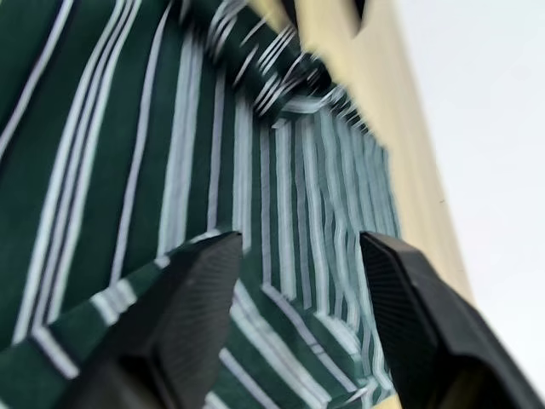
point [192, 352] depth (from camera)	0.065 m
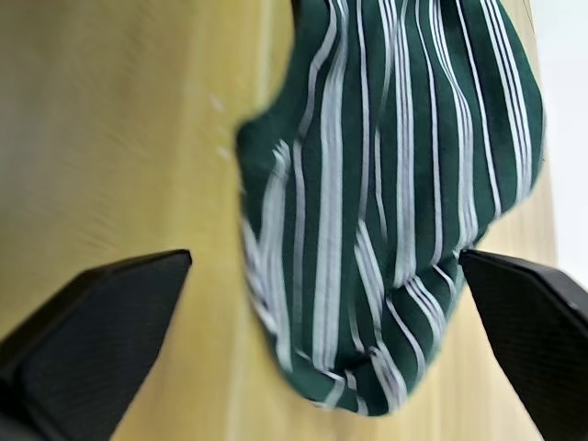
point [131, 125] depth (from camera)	0.114 m
